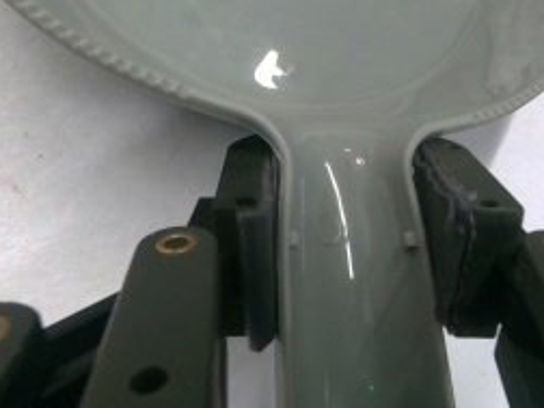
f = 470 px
**Between the grey dustpan at 331,57 and the spot at 456,204, what's closest to the camera?**
spot at 456,204

**Need the camera-distance difference: the spot at 411,253 minus the spot at 529,322. Give it in cm. Just the number.**
2.1

**Quick one: depth of the spot at 508,242? Give it in cm. Just the number.**
7.8

**Estimate how far from the lens the spot at 249,193 is. Give it in cm. Just the number.**
8.8

**what is distance between the grey dustpan at 331,57 and the spot at 411,253
Give it in cm. Just the number.**
6.8

**How far does the spot at 283,311 lie from the point of view of this shot? Give it in cm. Just the number.**
8.8

